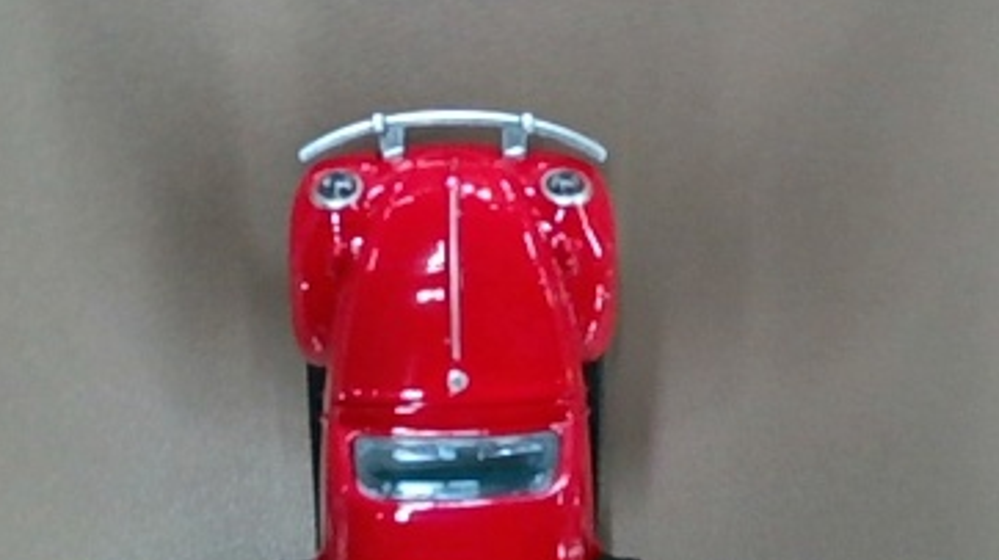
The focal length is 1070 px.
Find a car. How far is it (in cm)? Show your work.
Pixel: (451, 244)
Opposite edges: (315, 470), (594, 470)
Size in the image = 594 - 315 = 279 px
Actual size ~ 3.7 cm
Depth = focal length * actual size / size in the image = 1070 * 3.7 / 279 = 14.2 cm
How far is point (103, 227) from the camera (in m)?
0.162
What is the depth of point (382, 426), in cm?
13.7
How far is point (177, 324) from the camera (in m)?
0.166
